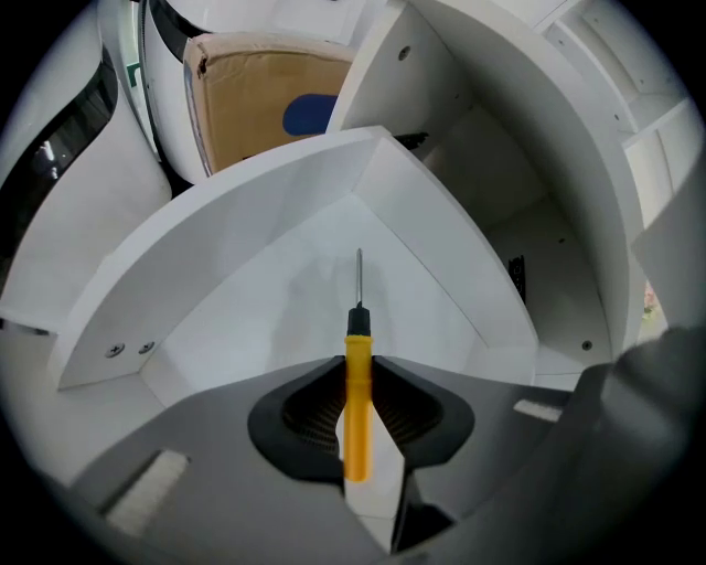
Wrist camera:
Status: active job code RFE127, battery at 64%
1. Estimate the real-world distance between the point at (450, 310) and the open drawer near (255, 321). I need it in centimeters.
23.5cm
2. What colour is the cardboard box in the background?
The cardboard box is brown.
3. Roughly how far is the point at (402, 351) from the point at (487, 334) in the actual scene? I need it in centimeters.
16.0cm
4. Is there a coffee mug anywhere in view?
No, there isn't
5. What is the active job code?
The active job code is RFE127.
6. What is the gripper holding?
A yellow-handled screwdriver
